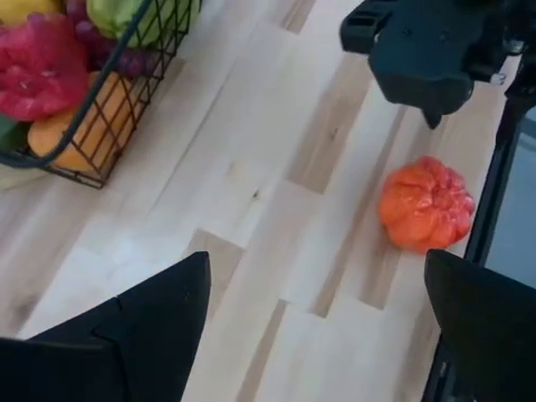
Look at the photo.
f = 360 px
- Q: Based on the wrist camera image, which vertical direction must the end effector shift to point directly at the red pepper located at (25, 59)?
- Up
- The red pepper located at (25, 59), relative to the gripper: left side or right side?
- Left
- Along the direction of approach, how far does the red pepper located at (25, 59) lie ahead of the tips in centimetres? Round it.
- 15 centimetres
